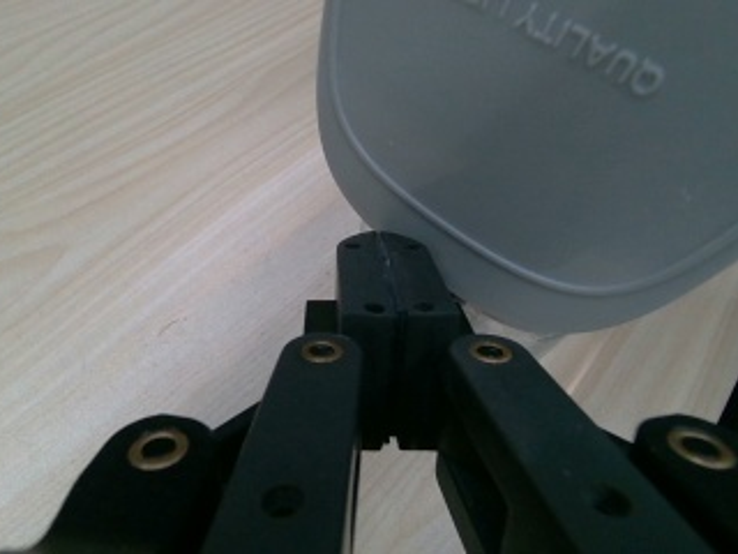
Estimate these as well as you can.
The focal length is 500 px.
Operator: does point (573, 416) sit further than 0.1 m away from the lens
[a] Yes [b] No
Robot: [b] No
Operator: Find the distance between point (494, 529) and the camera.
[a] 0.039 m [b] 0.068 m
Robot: [b] 0.068 m
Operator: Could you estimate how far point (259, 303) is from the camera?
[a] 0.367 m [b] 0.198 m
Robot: [b] 0.198 m
